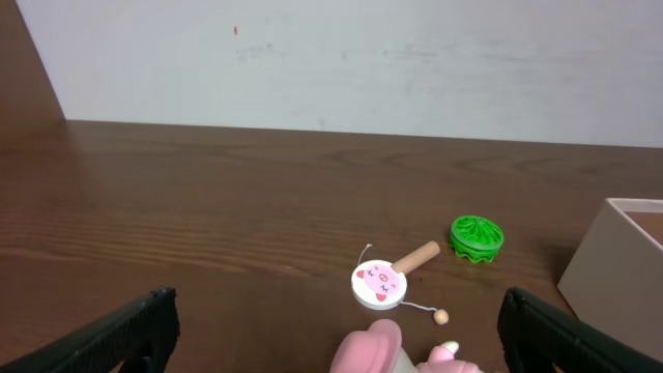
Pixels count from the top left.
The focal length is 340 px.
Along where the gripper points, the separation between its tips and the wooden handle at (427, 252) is 8.0 in.
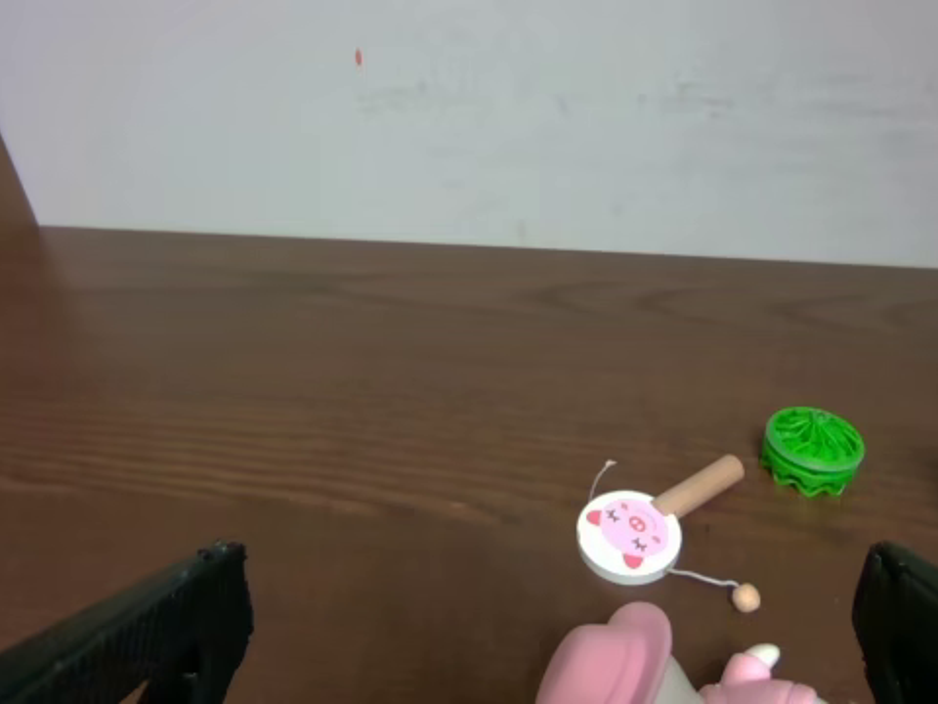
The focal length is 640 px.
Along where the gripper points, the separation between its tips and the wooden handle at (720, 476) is 8.0 in.
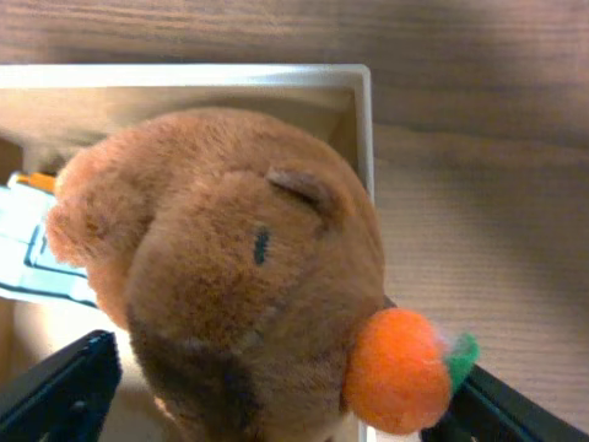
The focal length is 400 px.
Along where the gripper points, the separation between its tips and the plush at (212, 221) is 0.4 in.
